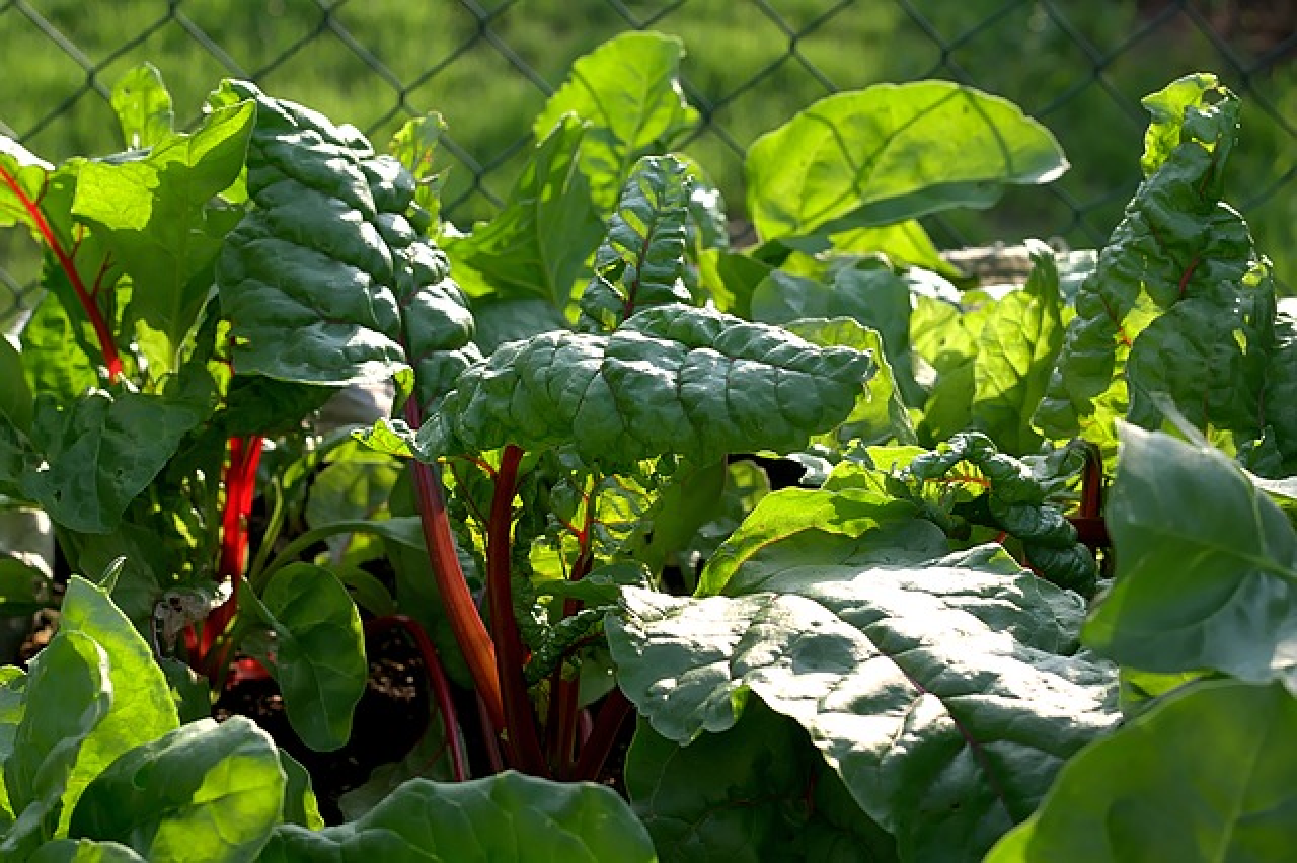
Determine the length of the red stem at 454,586. (in centimetres) No need to be exact. Say it as you would aloud. Seventeen centimetres
What's the span of the green leafy vegetable at 651,391 along its longest direction (centimetres)? No need to be exact. Say it as you would aloud. Eighteen centimetres
How far away from the viewer does the red stem at 454,586 sit (centimetres)? No need to be exact. Say it as you would aloud. One hundred forty-four centimetres
How much distance separates the camera from the green leafy vegetable at 651,391 (centimetres)? No need to be exact. Say it as you would aloud. One hundred twenty-two centimetres
